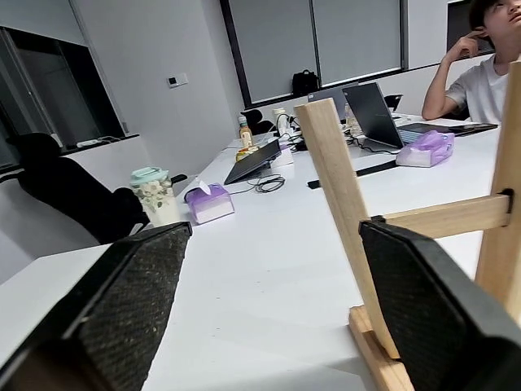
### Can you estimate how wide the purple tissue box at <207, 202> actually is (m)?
0.10

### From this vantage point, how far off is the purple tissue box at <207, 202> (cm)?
58

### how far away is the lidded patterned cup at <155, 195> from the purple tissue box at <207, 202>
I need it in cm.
11

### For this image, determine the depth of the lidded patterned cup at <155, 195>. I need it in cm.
53

